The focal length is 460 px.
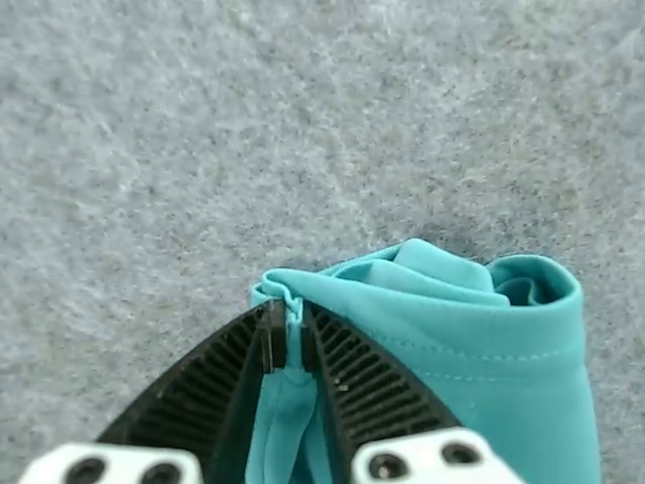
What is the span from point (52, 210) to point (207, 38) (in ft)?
0.20

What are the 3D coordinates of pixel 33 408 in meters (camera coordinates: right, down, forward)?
(-0.082, 0.050, 0.135)

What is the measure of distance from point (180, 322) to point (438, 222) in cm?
7.8

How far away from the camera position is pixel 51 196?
0.399 ft

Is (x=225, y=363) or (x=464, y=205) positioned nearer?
(x=225, y=363)

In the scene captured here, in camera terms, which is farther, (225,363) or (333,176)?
(333,176)

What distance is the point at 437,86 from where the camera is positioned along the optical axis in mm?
120

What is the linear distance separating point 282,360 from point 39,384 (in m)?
0.07

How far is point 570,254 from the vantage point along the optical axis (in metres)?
0.13

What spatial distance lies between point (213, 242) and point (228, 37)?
0.173 feet

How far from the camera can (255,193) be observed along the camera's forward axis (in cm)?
12.4

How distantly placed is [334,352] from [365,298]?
2.0 centimetres

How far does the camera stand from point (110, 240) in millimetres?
125

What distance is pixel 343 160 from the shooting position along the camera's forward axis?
0.403 ft

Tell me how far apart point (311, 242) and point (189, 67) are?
5.5cm

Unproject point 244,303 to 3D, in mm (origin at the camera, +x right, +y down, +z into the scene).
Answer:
(-19, 18, 131)

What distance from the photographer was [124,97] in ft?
0.38

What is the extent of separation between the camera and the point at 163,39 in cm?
11.4

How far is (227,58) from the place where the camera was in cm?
11.6

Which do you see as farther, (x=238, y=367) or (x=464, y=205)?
(x=464, y=205)

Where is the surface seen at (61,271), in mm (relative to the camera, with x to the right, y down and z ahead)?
(-68, 9, 126)
